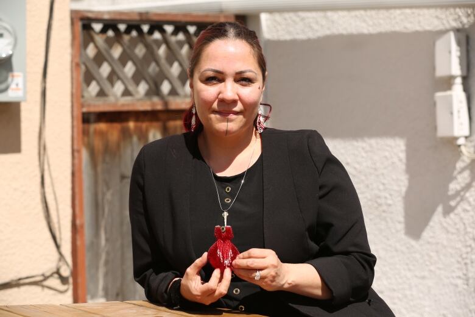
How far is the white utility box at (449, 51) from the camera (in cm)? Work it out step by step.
Endpoints: (451, 30), (451, 77)
Actual span ≈ 25.4 cm
Span in pixels = 77 − 30 = 47 px
Focal length ≈ 800 px
Distance from the camera = focal length × actual span / span in pixels = 800 × 25.4 / 47 = 432.3 cm
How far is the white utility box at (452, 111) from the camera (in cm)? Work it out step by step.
Endpoints: (451, 89), (451, 137)
Actual span ≈ 25.7 cm
Span in pixels = 137 − 89 = 48 px
Distance from the camera = focal length × actual span / span in pixels = 800 × 25.7 / 48 = 428.3 cm
